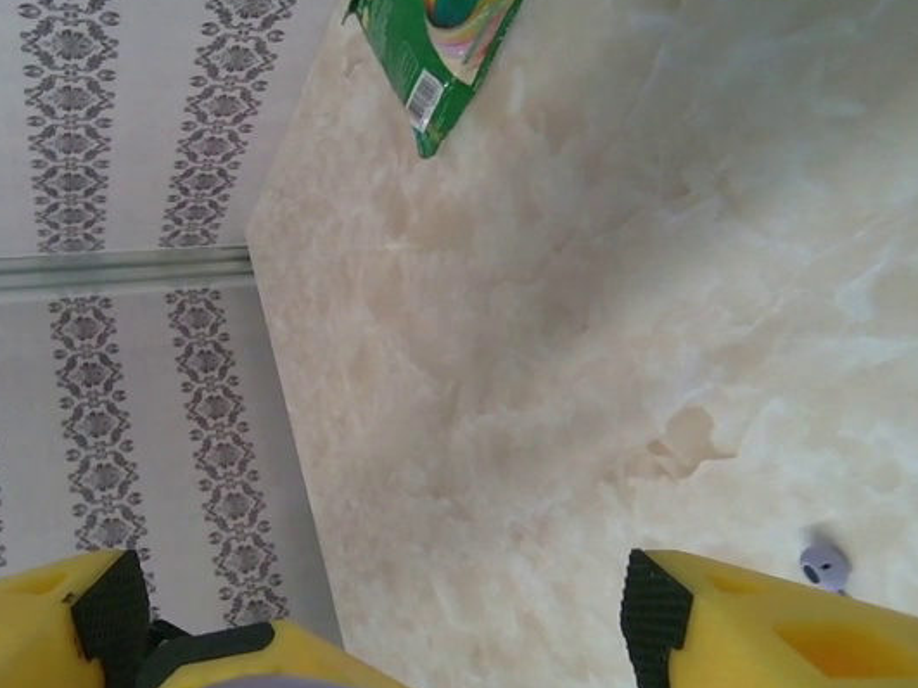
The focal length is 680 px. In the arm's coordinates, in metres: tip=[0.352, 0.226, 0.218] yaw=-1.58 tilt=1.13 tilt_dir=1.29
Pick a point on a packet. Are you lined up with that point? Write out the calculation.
Packet: pixel (443, 9)
Where the gripper would land, going straight down: right of the image
Offset right in the image ~ -0.274 m
Offset up in the image ~ 0.151 m
Image right, in the arm's axes = (cos(yaw), sin(yaw)) = (cos(-1.58), sin(-1.58)) = (-0.009, -1.000)
Image up, in the arm's axes = (-sin(yaw), cos(yaw)) = (1.000, -0.009)
Move = offset right * image right + offset up * image up = -0.274 * (-0.009, -1.000) + 0.151 * (1.000, -0.009) = (0.153, 0.273) m
Target = tip + move = (0.352, 0.226) + (0.153, 0.273) = (0.505, 0.499) m
Length of the move = sqrt(0.153**2 + 0.273**2) = 0.313 m
Lined up (within 0.02 m)? 0.313 >= 0.02, so no
